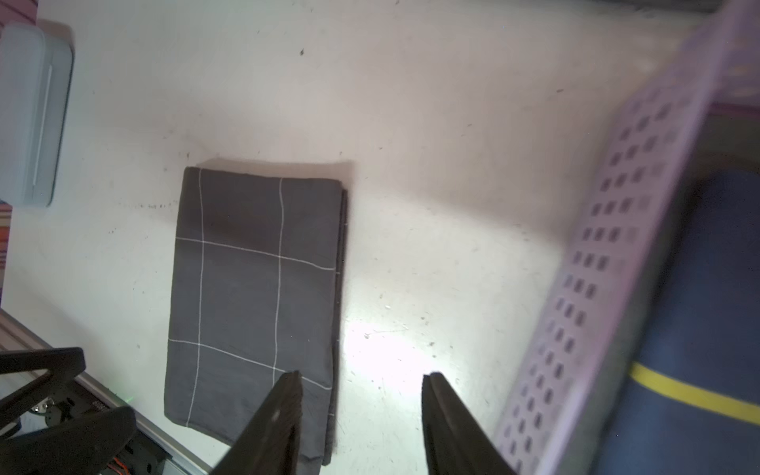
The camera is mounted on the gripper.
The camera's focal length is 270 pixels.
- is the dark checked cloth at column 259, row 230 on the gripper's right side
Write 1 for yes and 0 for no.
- 0
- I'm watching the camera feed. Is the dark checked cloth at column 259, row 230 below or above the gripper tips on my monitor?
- above
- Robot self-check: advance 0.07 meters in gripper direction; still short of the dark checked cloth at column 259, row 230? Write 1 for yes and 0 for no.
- 1
